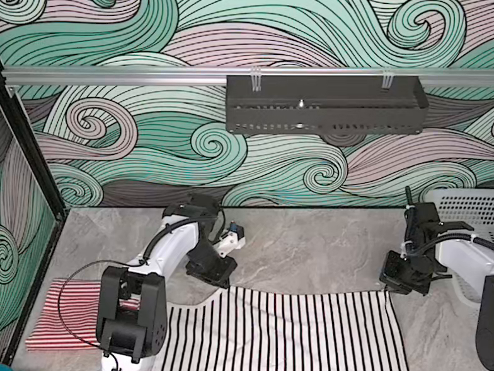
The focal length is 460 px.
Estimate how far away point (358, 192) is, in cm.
124.2
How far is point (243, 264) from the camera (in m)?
1.117
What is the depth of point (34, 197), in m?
1.161
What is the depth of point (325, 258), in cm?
113.6
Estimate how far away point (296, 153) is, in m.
1.132
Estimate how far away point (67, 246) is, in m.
1.155
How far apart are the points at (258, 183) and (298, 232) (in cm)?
16.4
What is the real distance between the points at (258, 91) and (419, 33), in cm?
34.0
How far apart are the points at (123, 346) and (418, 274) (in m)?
0.566
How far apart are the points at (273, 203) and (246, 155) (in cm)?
17.8
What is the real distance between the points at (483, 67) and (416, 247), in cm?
45.2
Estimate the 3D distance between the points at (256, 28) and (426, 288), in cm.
62.2
